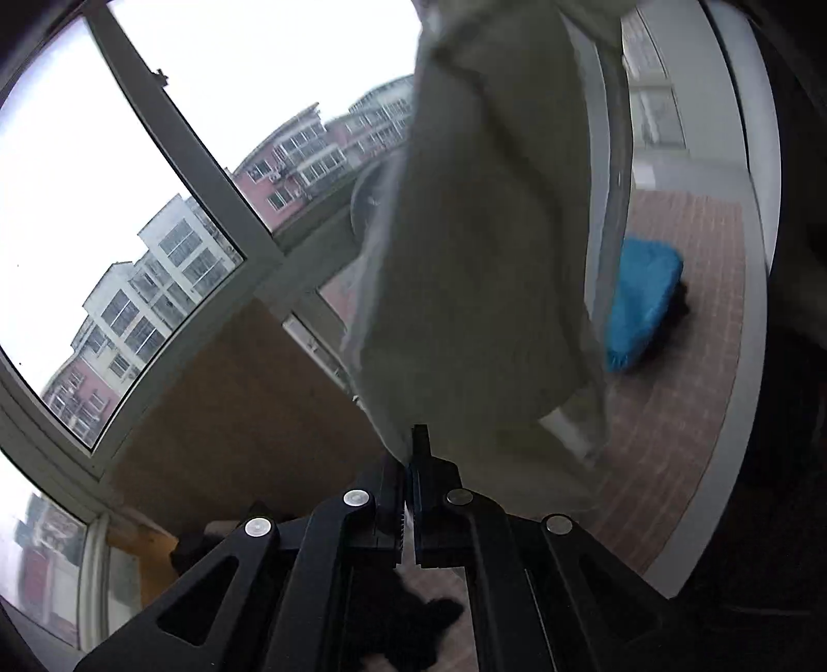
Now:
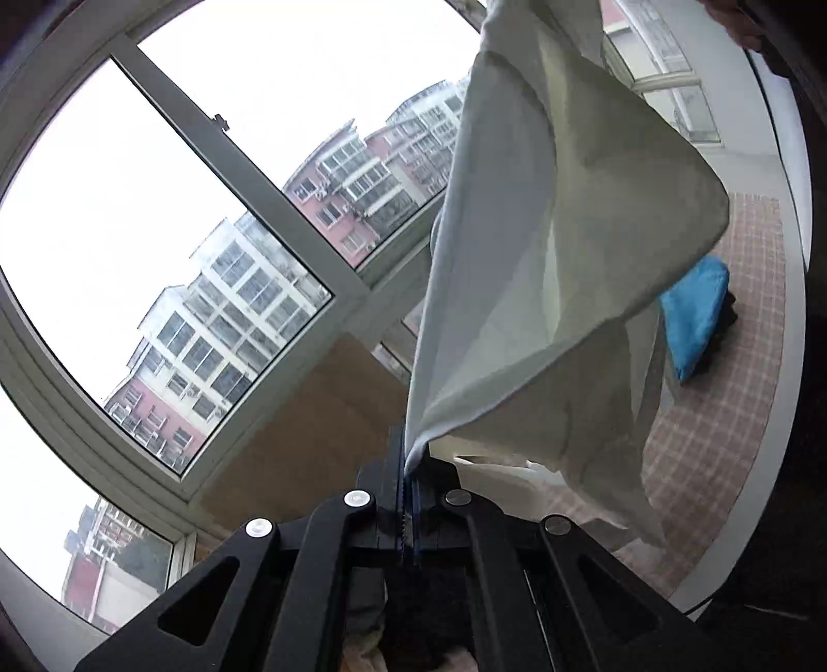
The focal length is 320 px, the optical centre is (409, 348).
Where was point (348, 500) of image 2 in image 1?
on the gripper
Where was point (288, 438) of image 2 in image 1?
[190, 411]
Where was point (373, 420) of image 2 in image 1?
[278, 395]
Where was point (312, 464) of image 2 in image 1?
[214, 441]
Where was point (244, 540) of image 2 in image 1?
on the gripper
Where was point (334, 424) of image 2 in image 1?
[236, 398]
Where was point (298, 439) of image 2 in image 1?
[200, 412]
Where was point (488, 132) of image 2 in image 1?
moved
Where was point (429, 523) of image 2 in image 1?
on the gripper
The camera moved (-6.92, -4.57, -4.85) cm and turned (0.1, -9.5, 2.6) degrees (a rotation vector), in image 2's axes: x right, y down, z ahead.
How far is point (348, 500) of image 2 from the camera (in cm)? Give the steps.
In image 1: it moves with the camera, so can't triangulate
Estimated depth ≈ 7.5 cm
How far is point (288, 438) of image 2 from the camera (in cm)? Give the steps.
In image 1: (190, 411)
Lens distortion: too large to triangulate
Estimated depth ≈ 56.9 cm
